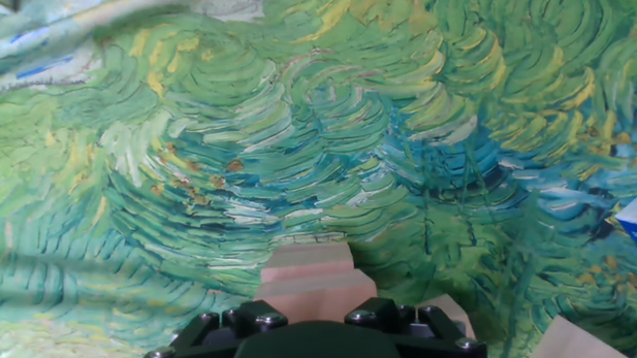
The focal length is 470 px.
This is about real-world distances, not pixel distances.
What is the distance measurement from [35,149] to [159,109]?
112mm

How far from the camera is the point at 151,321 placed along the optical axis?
1.325ft

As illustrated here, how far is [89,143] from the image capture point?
40.8 cm

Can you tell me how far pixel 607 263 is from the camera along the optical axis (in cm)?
39.5

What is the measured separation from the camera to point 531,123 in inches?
15.68

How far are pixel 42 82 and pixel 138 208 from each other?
138 mm

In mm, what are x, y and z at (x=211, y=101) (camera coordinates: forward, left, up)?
(406, 93, 67)

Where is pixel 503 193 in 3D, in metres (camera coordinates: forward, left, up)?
(0.397, -0.158, -0.012)

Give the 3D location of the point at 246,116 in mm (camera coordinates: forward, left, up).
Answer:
(405, 63, 55)

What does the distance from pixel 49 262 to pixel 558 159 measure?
445 mm

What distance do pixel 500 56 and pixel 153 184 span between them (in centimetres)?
31.9

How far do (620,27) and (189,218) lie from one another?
40.6 cm

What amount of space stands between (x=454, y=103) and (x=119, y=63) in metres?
0.293

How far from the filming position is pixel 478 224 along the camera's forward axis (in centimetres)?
39.8

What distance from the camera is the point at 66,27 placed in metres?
0.400

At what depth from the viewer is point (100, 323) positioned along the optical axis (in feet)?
1.330

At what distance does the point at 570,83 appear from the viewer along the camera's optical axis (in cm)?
39.9

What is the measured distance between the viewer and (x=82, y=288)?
40.6 centimetres
